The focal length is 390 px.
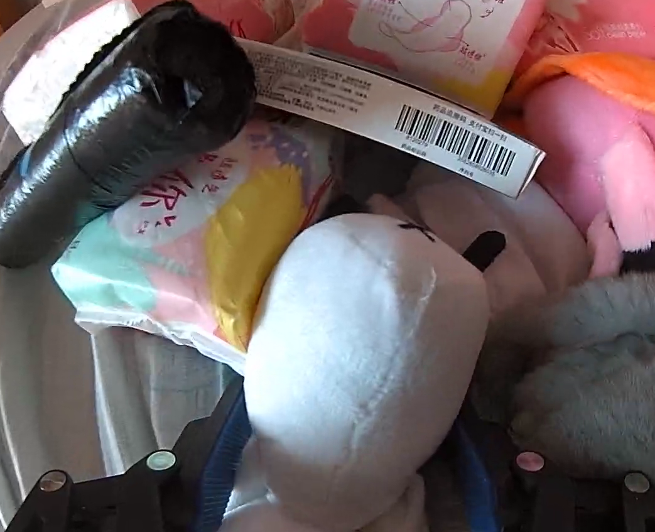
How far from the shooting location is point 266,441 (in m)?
0.091

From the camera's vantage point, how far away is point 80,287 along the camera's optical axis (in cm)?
9.7

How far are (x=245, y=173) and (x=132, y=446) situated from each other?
0.096 metres

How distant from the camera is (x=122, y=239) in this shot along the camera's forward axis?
0.093 metres

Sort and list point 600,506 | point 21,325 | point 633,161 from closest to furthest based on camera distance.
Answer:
1. point 600,506
2. point 633,161
3. point 21,325

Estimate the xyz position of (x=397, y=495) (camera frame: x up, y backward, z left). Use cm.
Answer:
(-6.2, -9.0, -1.9)

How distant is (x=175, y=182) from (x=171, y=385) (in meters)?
0.067

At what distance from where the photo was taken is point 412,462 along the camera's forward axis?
88 mm

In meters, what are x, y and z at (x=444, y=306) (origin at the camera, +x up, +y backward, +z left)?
(-0.009, -0.086, -0.027)

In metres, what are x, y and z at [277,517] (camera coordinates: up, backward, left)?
(-0.065, -0.085, 0.014)

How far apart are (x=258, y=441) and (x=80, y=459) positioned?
76mm

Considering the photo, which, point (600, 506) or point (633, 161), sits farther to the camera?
point (633, 161)

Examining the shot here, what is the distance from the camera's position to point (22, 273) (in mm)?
138

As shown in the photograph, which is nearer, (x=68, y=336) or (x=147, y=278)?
(x=147, y=278)

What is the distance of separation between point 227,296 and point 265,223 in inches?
0.84

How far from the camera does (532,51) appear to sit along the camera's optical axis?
0.121m

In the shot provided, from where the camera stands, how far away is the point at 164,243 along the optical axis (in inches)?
3.56

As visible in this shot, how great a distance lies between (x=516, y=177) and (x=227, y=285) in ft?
0.289

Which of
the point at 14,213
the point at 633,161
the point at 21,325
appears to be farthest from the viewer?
the point at 21,325

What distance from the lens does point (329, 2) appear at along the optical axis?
0.371ft

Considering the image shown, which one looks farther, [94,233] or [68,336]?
[68,336]

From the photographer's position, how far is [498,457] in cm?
7.6

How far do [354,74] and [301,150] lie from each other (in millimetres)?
28
